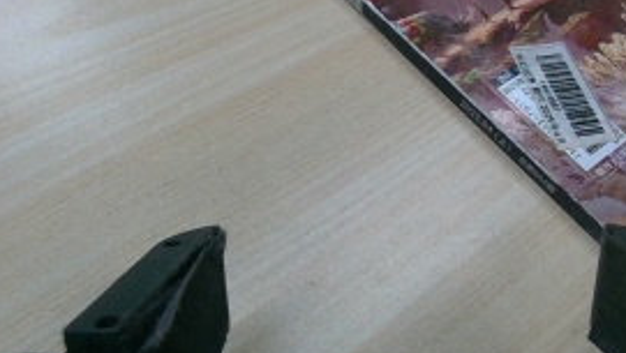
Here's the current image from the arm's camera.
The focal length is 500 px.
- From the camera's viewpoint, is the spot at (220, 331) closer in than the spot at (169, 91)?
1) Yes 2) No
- 1) Yes
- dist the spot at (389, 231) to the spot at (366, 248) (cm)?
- 0.8 centimeters
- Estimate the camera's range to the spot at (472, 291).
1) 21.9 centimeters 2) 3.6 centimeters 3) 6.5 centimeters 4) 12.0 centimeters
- 4) 12.0 centimeters
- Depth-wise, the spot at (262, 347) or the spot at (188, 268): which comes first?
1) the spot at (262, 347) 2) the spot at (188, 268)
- 2) the spot at (188, 268)
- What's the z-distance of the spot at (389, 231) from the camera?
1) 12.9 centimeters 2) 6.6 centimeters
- 1) 12.9 centimeters
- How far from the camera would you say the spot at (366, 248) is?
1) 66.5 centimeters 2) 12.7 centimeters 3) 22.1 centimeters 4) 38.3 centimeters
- 2) 12.7 centimeters
